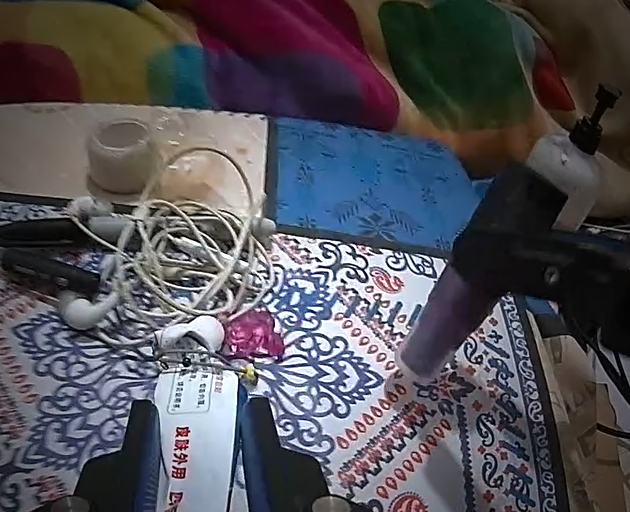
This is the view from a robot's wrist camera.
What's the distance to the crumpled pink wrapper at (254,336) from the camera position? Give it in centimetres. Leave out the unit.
19.1
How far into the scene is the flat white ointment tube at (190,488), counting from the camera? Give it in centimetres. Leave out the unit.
9.5
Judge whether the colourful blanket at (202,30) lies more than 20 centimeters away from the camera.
yep
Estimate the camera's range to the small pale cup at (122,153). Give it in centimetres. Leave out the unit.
21.7
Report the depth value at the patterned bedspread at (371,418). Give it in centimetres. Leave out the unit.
17.9
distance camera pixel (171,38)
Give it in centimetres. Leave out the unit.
34.0
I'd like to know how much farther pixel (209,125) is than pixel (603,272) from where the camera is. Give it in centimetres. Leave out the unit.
19.1
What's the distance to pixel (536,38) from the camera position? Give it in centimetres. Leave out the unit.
46.7
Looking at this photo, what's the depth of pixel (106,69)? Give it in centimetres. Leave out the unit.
32.2
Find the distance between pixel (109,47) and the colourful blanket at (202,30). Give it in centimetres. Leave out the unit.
7.3
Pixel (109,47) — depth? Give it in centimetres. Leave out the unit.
32.3
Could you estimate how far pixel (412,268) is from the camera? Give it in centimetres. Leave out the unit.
24.0
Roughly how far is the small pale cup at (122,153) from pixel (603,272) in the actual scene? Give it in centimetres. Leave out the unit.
20.2
